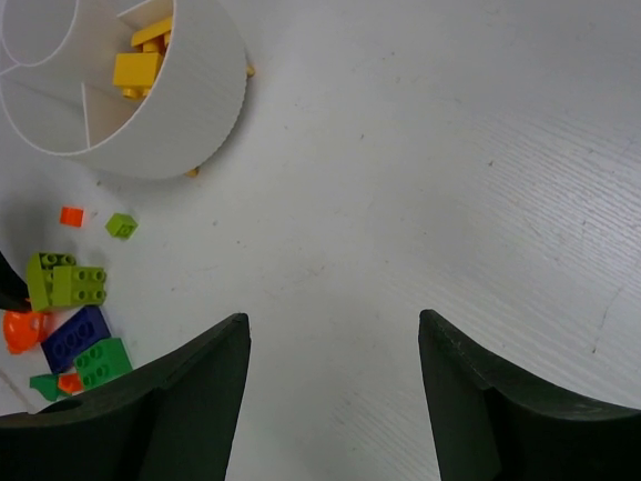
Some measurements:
end effector lateral offset to the small orange brick near <72, 217> (cm; positive means right):
-24
the blue brick near <87, 328> L/R:
left
